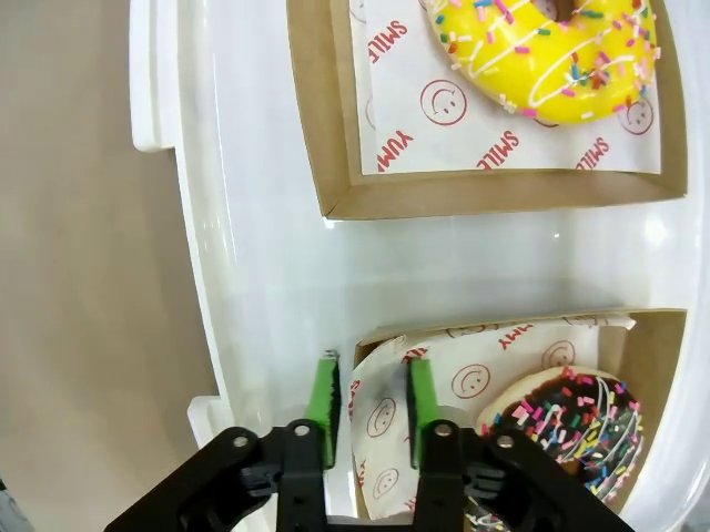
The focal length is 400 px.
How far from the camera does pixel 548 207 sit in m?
0.12

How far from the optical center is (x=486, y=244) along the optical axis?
0.15m

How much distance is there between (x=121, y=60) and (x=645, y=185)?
22.4 centimetres

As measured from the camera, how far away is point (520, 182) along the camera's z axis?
0.442 ft

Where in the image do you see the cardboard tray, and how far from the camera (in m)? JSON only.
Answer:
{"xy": [487, 326], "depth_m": 0.143}

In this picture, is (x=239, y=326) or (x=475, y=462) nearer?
(x=475, y=462)

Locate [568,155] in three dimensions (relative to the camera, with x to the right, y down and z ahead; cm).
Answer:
(8.5, -4.8, 14.1)

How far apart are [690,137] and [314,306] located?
0.20 metres

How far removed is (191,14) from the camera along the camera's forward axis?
0.12 metres

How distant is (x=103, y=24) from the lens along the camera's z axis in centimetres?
13.1

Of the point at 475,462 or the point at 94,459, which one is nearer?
the point at 475,462

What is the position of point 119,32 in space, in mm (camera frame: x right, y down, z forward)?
(-105, -108, 133)

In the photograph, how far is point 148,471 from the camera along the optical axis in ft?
0.63

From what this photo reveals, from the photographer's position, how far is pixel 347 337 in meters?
0.16

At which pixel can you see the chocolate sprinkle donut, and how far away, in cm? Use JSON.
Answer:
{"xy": [566, 426], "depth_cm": 13.3}

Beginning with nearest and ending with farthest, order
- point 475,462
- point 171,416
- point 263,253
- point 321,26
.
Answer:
point 475,462 < point 321,26 < point 263,253 < point 171,416

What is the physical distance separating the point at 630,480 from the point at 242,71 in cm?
25.6

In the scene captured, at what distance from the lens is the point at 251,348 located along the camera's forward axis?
15.9 cm

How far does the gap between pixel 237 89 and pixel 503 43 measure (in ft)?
0.31
